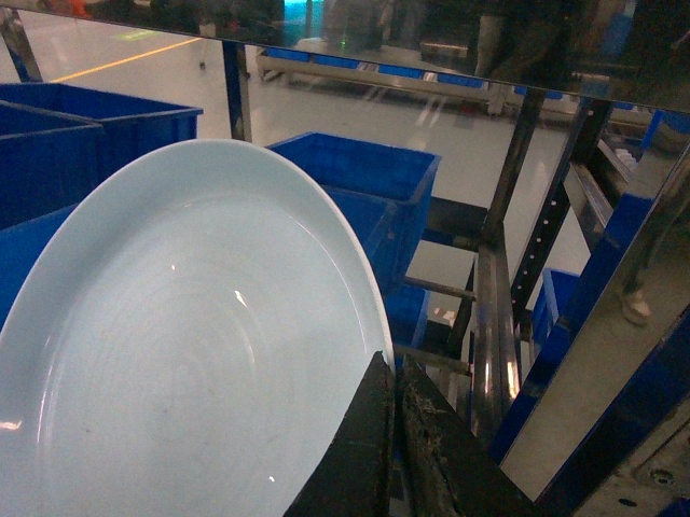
The real-world distance between the spot at (342,177) and the spot at (102,372) is approximately 96cm.
The spot at (279,347) lies at roughly 14cm from the camera.
The distance between the lens and the spot at (104,323) is 17cm.
The estimated depth of the spot at (60,451) from the camera is 16cm.
In this image, the depth of the spot at (47,401) is roughly 17cm.
In this image, the depth of the spot at (342,177) is roughly 108cm.
Between the spot at (102,372) and the spot at (321,279), the one that lies farther from the camera is the spot at (102,372).
